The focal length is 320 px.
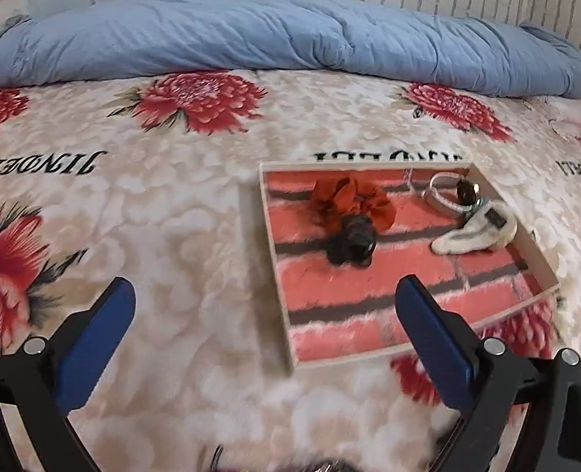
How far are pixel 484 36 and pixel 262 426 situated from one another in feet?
3.503

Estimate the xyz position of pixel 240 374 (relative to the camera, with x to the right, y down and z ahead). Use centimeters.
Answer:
(-3.7, 11.2, 23.5)

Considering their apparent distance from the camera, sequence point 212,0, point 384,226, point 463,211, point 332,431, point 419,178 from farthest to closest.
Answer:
1. point 212,0
2. point 419,178
3. point 463,211
4. point 384,226
5. point 332,431

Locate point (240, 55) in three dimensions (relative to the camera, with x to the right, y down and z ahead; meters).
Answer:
(-0.105, -0.391, 0.610)

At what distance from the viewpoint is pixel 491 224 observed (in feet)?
1.109

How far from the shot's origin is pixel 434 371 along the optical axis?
3.37 inches

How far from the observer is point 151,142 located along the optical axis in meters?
0.429

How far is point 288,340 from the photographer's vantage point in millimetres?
228

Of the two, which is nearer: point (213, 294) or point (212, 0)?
point (213, 294)

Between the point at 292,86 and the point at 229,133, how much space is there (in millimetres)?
223

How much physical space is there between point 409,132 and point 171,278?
1.500 ft

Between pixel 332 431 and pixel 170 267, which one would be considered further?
pixel 170 267

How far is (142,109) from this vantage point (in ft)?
1.646

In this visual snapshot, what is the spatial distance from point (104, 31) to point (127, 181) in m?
0.475

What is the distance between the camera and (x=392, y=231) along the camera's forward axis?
35.6cm

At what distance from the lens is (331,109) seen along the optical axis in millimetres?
547

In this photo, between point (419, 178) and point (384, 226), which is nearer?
point (384, 226)

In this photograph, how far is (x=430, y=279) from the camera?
0.314 m

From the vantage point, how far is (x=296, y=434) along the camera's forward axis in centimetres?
21.0

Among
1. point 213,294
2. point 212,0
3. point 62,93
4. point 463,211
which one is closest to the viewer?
point 213,294

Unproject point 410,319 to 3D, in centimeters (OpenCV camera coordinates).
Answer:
(4.3, 3.1, 10.7)

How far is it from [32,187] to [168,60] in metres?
0.417

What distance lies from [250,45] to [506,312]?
2.199ft
